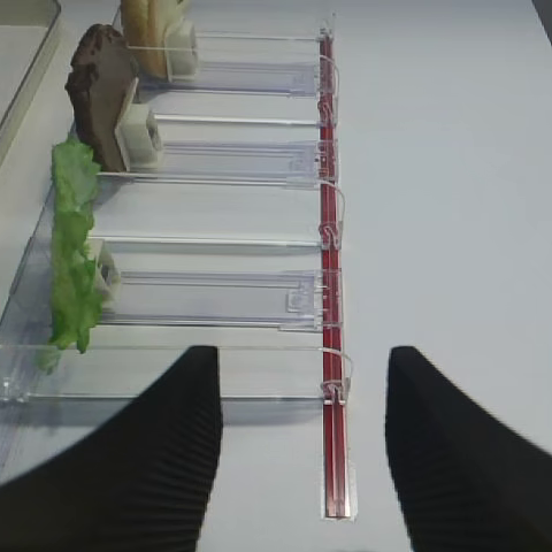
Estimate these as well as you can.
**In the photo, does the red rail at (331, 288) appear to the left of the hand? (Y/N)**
N.

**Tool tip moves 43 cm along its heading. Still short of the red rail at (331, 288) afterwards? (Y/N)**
N.

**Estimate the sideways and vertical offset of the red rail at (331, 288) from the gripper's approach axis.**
1.6 cm right, then 7.3 cm down.

